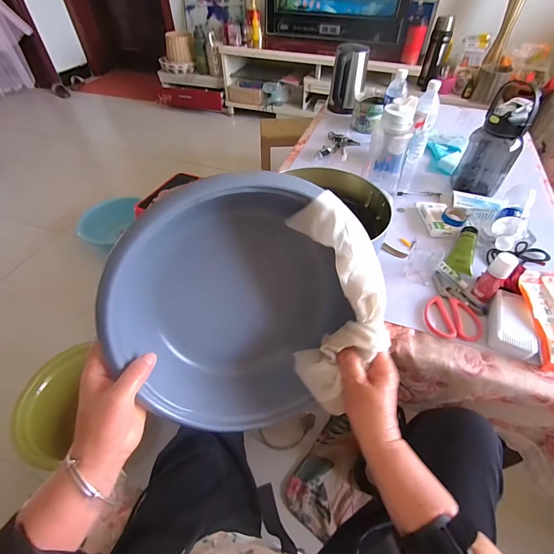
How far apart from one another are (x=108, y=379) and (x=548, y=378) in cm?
67.2

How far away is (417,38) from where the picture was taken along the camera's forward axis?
1.889 meters

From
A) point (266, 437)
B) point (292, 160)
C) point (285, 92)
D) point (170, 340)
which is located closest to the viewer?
point (170, 340)

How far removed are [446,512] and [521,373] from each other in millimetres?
371

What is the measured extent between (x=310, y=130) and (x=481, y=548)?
4.039ft

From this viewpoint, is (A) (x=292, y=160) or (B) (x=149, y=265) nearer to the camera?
(B) (x=149, y=265)

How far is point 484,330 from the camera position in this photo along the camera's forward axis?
588mm

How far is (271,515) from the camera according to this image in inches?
17.54

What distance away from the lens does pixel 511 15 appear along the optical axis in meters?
1.855

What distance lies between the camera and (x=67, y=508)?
0.269 metres

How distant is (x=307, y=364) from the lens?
0.385 m

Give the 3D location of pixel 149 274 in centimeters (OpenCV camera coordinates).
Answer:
(-13.2, -0.3, 32.2)

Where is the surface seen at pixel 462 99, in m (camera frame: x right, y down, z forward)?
(1.141, -1.091, 1.918)

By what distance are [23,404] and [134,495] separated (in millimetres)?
394

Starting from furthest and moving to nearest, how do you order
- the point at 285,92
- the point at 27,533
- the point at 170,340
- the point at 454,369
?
the point at 285,92 > the point at 454,369 > the point at 170,340 > the point at 27,533

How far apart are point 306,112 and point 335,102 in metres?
1.165

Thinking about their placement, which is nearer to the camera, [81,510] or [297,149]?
[81,510]

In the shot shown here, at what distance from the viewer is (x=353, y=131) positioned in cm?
119.4

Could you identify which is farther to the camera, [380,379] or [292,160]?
[292,160]

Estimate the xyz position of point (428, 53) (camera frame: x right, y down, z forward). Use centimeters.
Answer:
(94.9, -139.8, 195.2)

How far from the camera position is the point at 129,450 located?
0.309 m

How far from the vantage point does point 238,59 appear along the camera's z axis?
2.318 metres

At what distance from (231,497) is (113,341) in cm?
34.8
